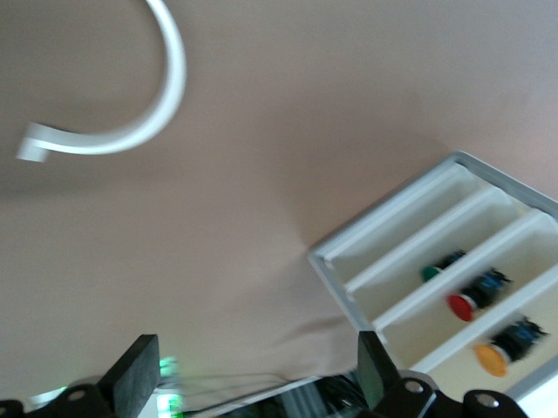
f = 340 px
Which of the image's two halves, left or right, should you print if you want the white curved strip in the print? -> Left
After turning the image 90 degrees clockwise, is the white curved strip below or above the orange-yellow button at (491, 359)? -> Above
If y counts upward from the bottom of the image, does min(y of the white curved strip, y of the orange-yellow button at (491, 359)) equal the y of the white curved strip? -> No
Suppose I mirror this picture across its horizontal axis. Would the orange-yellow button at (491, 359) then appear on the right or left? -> Right
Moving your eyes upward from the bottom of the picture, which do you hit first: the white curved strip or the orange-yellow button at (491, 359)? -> The orange-yellow button
